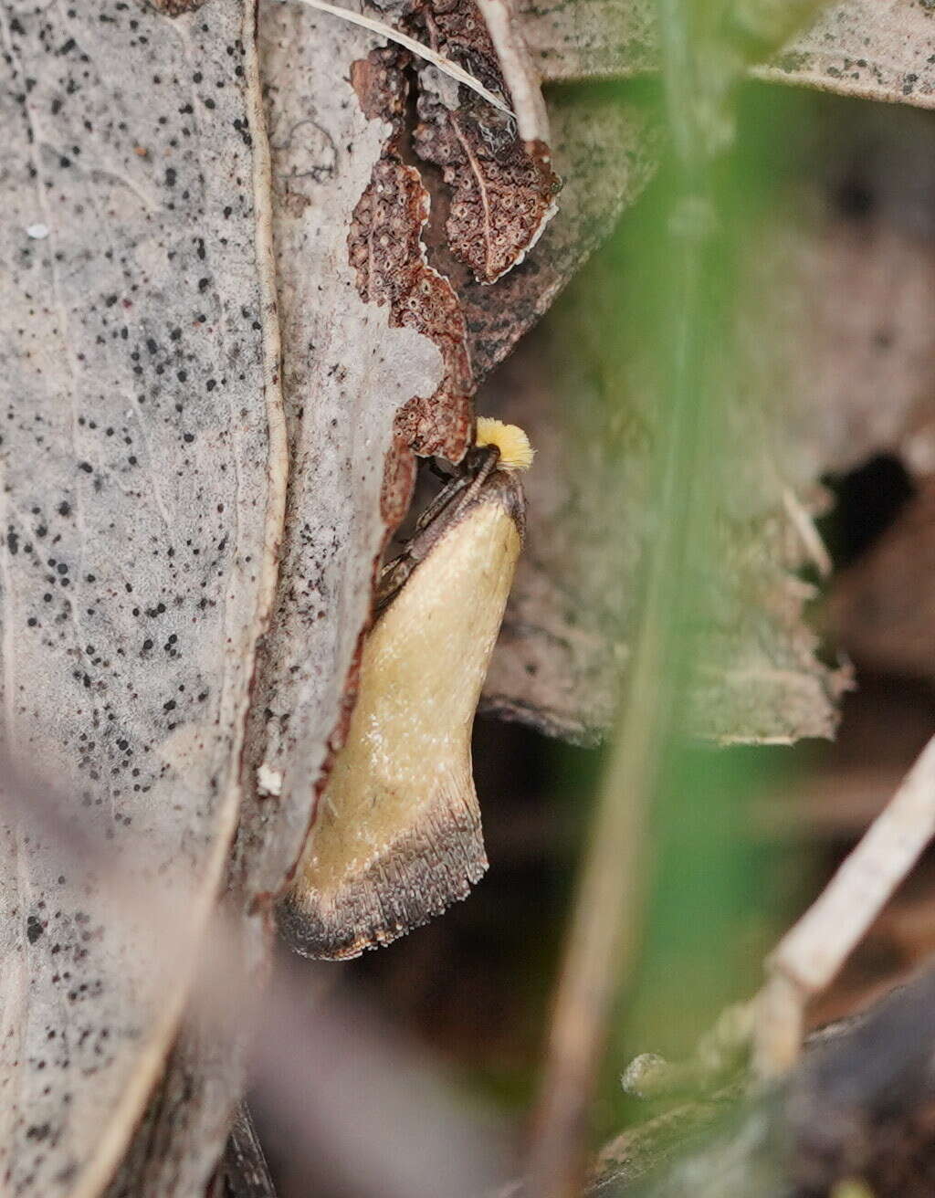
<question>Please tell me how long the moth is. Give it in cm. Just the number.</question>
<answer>1.0</answer>
